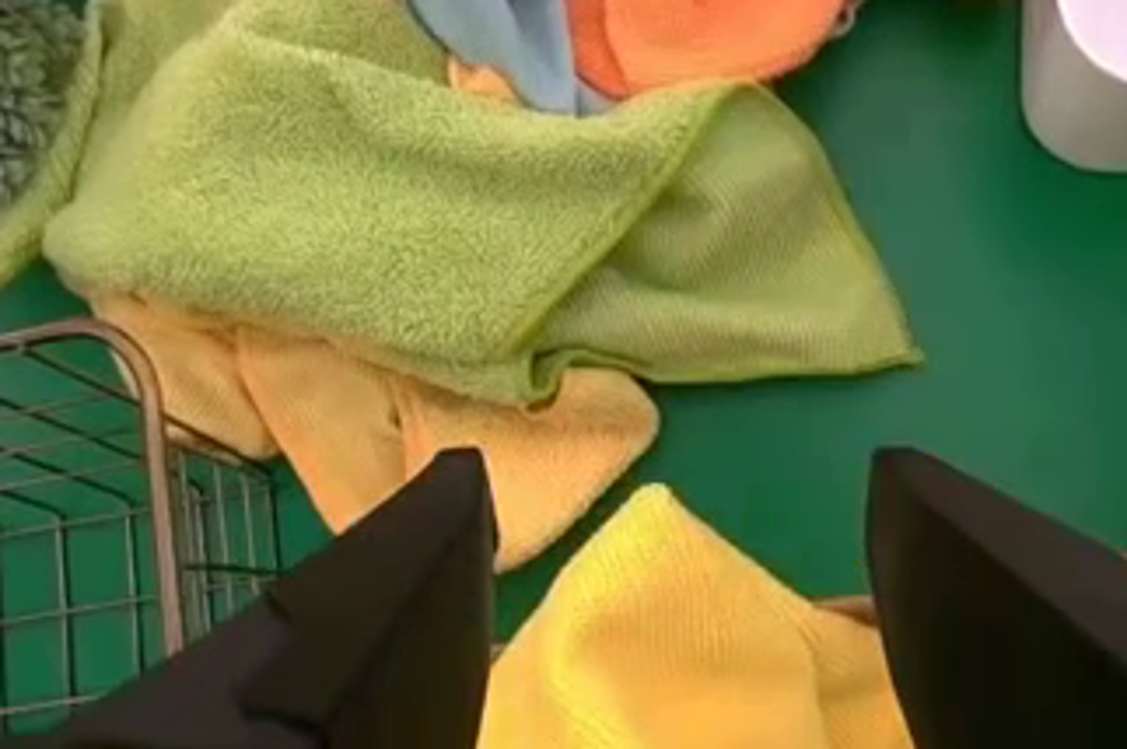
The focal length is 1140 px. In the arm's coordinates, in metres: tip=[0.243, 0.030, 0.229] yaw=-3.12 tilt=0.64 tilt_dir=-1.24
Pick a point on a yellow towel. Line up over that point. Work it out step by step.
Yellow towel: at (663, 733)
Going straight down, the gripper lands at: (765, 567)
Gap right in the image ≈ -0.020 m
Gap up in the image ≈ -0.033 m
Image right, in the arm's axes = (cos(yaw), sin(yaw)) = (cos(-3.12), sin(-3.12)) = (-1.000, -0.022)
Image up, in the arm's axes = (-sin(yaw), cos(yaw)) = (0.022, -1.000)
Move = gap right × image right + gap up × image up = -0.020 × (-1.000, -0.022) + (-0.033) × (0.022, -1.000) = (0.019, 0.033) m
Target = tip + move = (0.243, 0.030) + (0.019, 0.033) = (0.262, 0.063) m
Distance to move = √(0.019² + 0.033²) = 0.038 m
Lined up already (within 0.02 m)? 0.038 ≥ 0.02, so no
